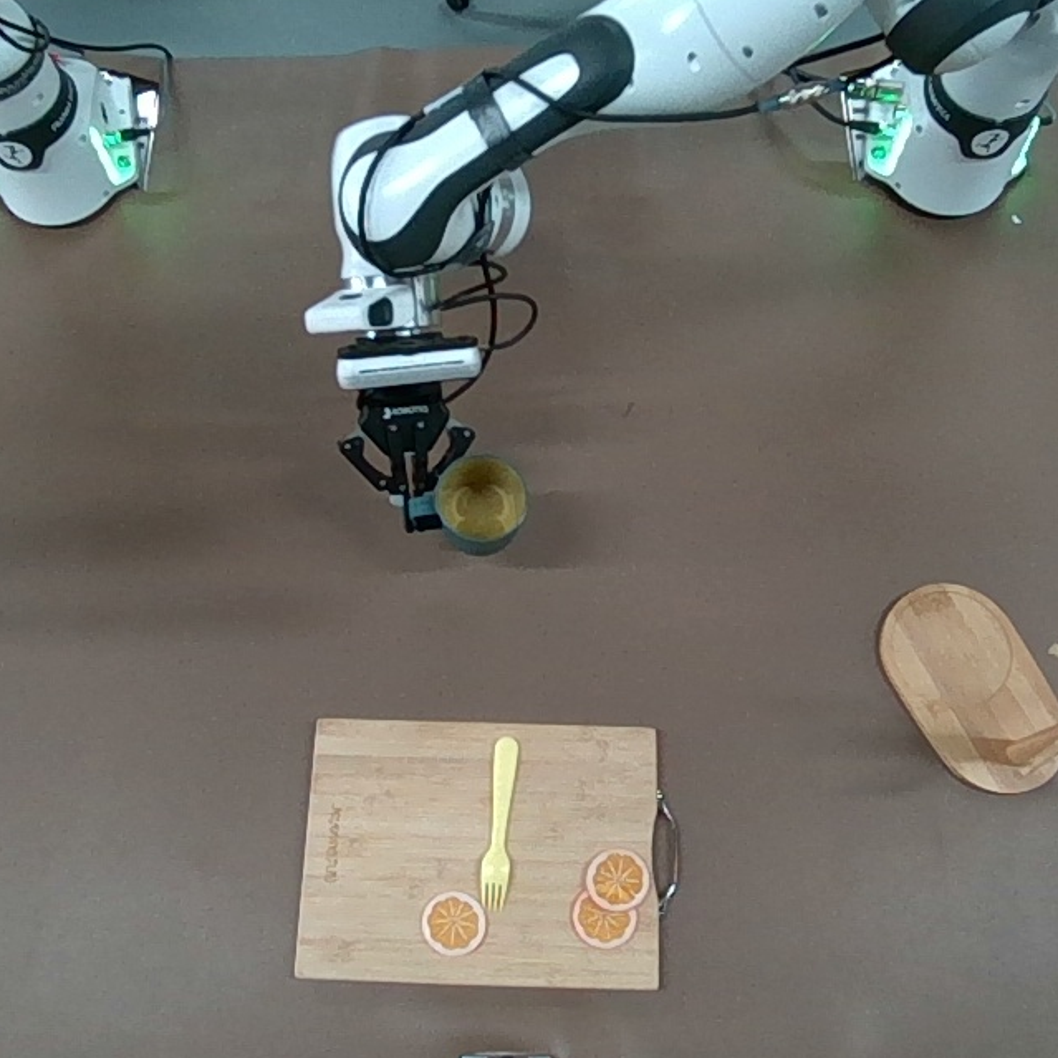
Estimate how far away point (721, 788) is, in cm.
104.9
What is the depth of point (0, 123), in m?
1.15
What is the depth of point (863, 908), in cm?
100.7
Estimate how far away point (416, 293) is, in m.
0.95
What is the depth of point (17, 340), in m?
1.24
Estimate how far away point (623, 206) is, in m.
1.28
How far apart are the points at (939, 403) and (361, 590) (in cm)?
65.8
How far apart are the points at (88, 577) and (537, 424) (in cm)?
50.2
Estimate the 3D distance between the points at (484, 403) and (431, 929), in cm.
54.9
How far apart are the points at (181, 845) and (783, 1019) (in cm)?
57.8
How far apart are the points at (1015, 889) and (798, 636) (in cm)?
30.1
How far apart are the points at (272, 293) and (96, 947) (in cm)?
71.3
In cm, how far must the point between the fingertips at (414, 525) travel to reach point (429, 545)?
10.5
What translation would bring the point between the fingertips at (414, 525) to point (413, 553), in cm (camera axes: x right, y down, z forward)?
-0.9, 2.7, 10.1
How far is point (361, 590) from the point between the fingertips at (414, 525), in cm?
12.4
